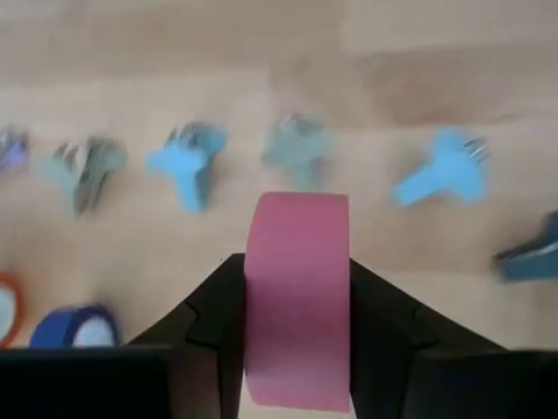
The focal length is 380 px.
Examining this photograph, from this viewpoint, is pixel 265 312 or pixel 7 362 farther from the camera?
pixel 265 312

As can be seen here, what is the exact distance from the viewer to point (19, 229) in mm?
280

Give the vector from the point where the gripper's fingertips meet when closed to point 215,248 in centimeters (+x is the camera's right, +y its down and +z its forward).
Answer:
(-4.8, 0.8, 15.0)

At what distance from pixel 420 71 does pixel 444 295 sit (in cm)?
14.0

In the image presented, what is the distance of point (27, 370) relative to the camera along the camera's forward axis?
1.27 inches

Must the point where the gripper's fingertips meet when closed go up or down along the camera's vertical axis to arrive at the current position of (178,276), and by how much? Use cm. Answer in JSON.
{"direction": "down", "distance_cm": 2.9}

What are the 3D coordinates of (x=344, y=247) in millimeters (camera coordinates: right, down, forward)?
(15, 9, 86)

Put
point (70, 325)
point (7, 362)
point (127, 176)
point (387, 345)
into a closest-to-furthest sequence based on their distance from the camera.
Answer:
point (7, 362) < point (387, 345) < point (70, 325) < point (127, 176)

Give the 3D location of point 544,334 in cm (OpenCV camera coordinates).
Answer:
(16.0, 7.5, 23.5)

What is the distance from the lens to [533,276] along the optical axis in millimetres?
212

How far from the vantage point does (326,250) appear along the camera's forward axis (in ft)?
0.28

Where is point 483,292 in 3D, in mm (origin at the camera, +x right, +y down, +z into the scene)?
(125, 51, 239)

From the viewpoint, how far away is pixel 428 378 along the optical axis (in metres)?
0.06

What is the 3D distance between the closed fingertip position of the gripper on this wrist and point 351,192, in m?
0.15

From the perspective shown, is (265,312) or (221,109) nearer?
(265,312)

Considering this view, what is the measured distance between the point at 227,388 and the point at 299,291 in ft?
0.08

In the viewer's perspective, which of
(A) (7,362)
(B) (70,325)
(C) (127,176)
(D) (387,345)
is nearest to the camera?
(A) (7,362)

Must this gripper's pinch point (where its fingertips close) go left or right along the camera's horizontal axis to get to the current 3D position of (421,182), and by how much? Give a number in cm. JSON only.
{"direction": "right", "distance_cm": 7.4}

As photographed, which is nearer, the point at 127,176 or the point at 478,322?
the point at 478,322

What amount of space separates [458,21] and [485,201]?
111 mm

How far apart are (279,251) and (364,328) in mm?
24

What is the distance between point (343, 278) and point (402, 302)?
13 mm

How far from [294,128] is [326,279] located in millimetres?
182

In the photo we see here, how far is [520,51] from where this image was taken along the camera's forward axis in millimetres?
231

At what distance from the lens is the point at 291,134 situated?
8.07 inches

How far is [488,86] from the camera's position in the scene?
234 millimetres

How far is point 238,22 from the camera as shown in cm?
25.2
